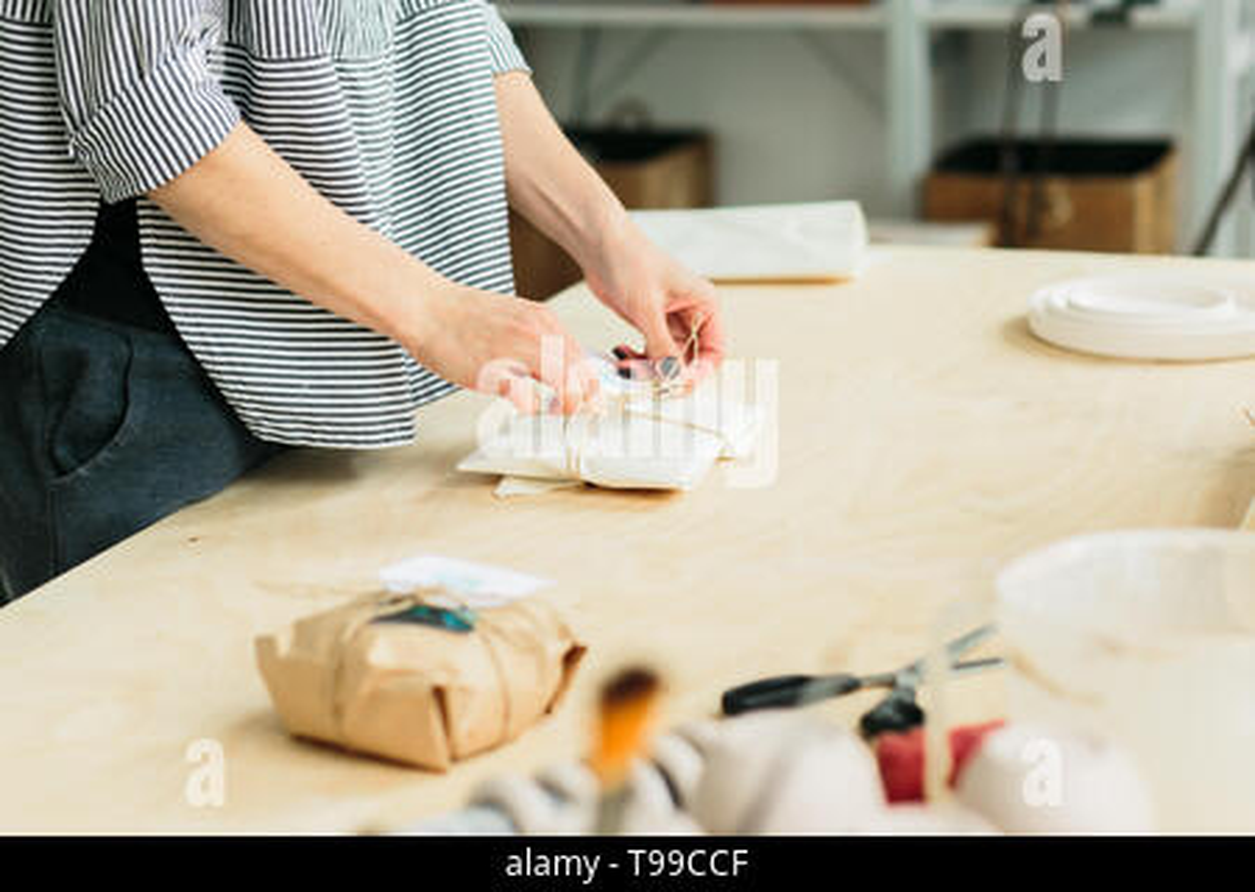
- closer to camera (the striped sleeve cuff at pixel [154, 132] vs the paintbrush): The paintbrush.
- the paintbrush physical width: 0.02 m.
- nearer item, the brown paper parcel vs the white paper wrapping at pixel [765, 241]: The brown paper parcel.
